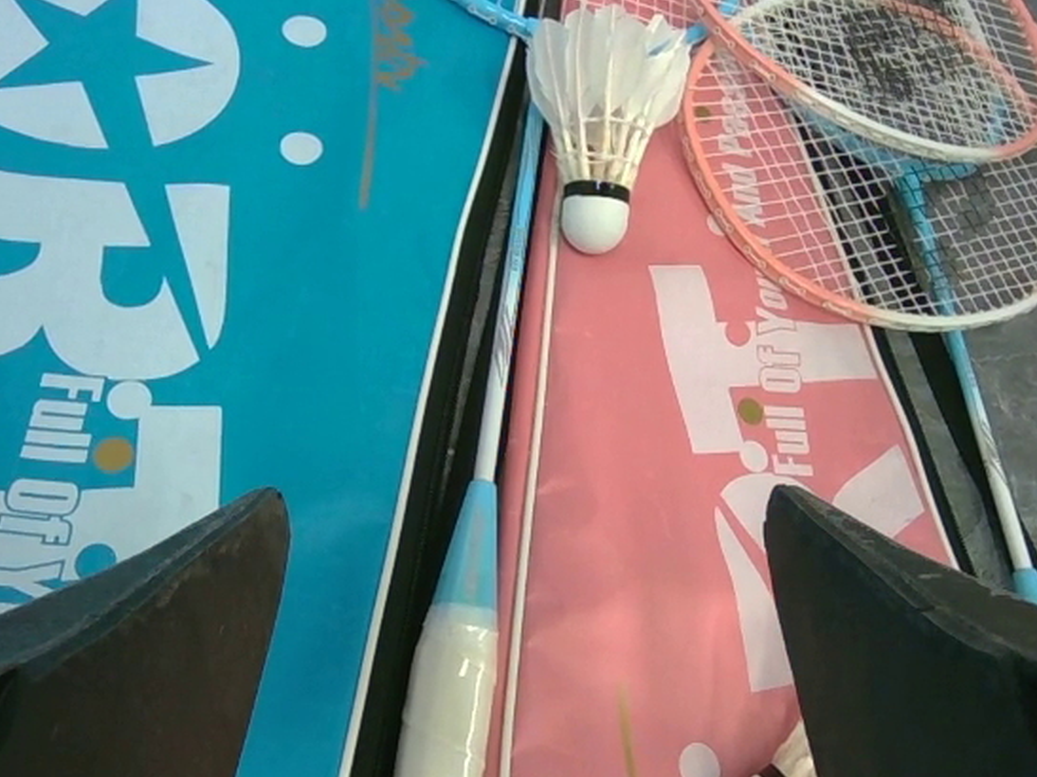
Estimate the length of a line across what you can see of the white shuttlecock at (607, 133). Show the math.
Real size ≈ 8.9 cm
Opposite edges: (607, 6), (607, 251)
Size in pixels = 251 − 6 = 245 px
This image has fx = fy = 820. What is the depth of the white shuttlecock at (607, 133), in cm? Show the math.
Distance from the camera = focal length × real size / size in pixels = 820 × 8.9 / 245 = 29.8 cm
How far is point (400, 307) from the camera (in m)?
0.299
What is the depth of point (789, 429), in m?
0.332
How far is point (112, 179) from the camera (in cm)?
29.1
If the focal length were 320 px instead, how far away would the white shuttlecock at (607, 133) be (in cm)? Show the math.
Distance from the camera = focal length × real size / size in pixels = 320 × 8.9 / 245 = 11.6 cm
